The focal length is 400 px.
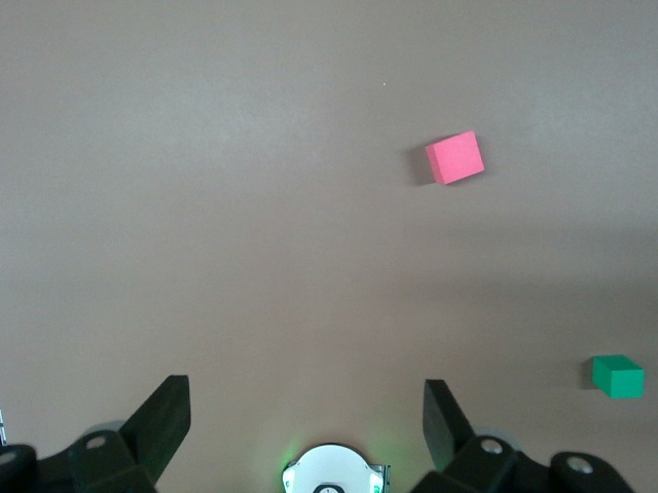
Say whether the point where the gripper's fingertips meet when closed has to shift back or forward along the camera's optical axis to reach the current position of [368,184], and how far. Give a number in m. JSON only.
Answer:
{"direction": "forward", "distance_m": 0.475}

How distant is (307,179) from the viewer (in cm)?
64.4

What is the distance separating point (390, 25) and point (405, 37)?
0.095 feet

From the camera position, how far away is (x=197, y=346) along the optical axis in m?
0.717

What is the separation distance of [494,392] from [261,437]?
43.5 centimetres

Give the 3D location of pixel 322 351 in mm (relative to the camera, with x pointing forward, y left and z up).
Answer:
(705, 18, -179)

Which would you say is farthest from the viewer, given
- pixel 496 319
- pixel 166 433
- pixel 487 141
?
pixel 496 319

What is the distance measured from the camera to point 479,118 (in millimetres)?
608

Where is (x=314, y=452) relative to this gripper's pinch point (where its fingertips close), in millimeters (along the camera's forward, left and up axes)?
(572, 23, -313)

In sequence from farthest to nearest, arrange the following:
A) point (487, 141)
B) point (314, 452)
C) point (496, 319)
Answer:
point (314, 452) → point (496, 319) → point (487, 141)

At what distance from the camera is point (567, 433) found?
2.334 feet

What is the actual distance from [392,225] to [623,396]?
46.6 centimetres

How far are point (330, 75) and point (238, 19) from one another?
163mm

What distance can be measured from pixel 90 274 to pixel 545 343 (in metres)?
0.801

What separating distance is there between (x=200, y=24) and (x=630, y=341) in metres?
0.867

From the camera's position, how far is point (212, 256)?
2.230ft

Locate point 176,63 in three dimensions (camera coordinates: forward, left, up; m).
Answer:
(0.617, 0.243, 0.293)

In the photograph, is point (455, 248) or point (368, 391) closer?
point (455, 248)

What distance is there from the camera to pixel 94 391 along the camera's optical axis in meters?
0.750

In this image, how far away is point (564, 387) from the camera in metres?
0.693

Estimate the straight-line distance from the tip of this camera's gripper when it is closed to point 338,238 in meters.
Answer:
0.504

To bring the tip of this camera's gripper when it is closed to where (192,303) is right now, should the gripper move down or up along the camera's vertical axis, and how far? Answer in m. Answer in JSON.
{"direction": "down", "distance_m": 0.030}

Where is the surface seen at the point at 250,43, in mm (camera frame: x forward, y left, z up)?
(605, 125, 317)

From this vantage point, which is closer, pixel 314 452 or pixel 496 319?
pixel 496 319

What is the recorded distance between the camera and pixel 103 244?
27.02 inches

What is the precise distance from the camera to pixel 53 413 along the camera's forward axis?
76.4 centimetres

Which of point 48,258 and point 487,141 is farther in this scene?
point 48,258
